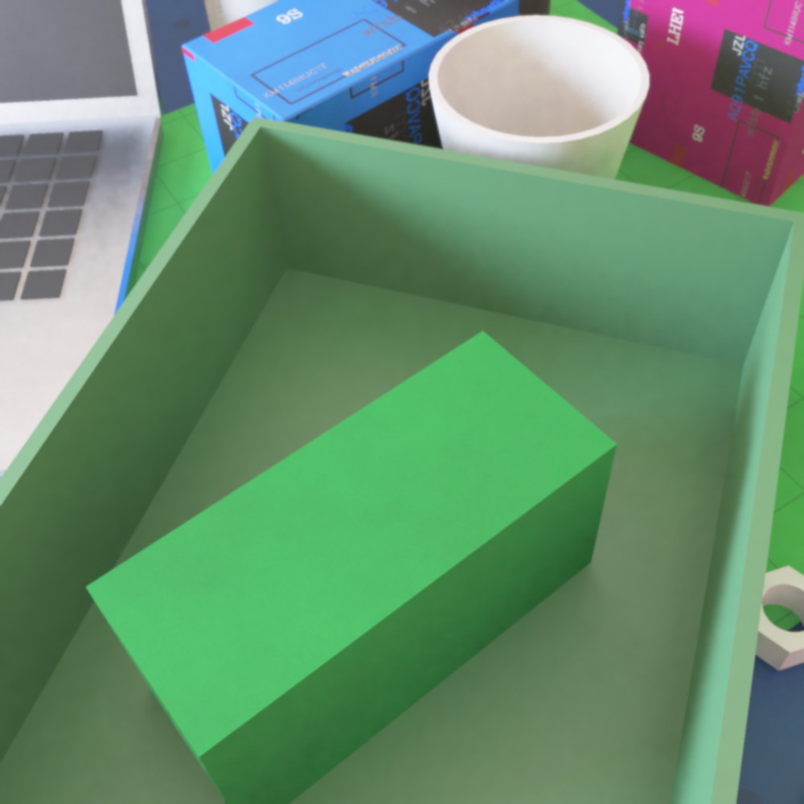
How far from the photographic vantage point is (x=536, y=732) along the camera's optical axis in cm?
29.2

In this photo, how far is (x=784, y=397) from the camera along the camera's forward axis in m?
0.274

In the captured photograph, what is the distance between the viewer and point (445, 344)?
1.274ft

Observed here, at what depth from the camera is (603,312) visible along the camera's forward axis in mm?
378

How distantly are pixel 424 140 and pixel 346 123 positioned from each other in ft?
0.162

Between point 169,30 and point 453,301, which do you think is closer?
point 453,301

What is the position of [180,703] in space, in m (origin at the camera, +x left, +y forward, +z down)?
(0.052, 0.232, 0.071)

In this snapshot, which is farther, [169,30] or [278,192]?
[169,30]

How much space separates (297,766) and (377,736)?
3.3cm

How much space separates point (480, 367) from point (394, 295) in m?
0.122

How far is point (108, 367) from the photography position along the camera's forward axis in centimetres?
30.0

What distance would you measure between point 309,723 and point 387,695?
3.2 cm

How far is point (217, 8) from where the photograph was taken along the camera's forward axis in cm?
48.4

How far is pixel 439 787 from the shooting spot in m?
0.283

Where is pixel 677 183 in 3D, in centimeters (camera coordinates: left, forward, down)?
(-12.5, 44.6, -9.9)

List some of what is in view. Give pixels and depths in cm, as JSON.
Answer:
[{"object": "nut", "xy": [772, 637], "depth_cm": 29.6}, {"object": "block", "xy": [361, 570], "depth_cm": 25.2}]

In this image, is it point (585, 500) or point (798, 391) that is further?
point (798, 391)

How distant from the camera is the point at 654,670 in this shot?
302 mm
